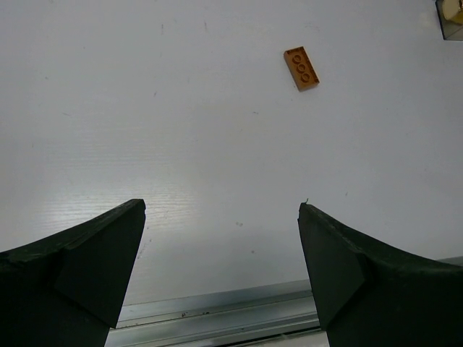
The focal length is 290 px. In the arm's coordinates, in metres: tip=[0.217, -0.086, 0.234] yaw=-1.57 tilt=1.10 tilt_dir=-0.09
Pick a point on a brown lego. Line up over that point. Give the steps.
Brown lego: pixel (296, 58)
Going straight down, the gripper lands at: (195, 225)
Offset right in the picture ≈ 0.142 m
Offset up in the picture ≈ 0.253 m
Picture right, in the arm's axes = (cos(yaw), sin(yaw)) = (cos(-1.57), sin(-1.57)) = (0.001, -1.000)
Picture up, in the arm's axes = (-sin(yaw), cos(yaw)) = (1.000, 0.001)
Move = offset right × picture right + offset up × picture up = 0.142 × (0.001, -1.000) + 0.253 × (1.000, 0.001) = (0.253, -0.142) m
Goal = tip + move = (0.217, -0.086) + (0.253, -0.142) = (0.470, -0.228) m
Length of the move = √(0.253² + (-0.142)²) = 0.290 m
Lined up before moving (within 0.02 m)? 0.290 ≥ 0.02, so no
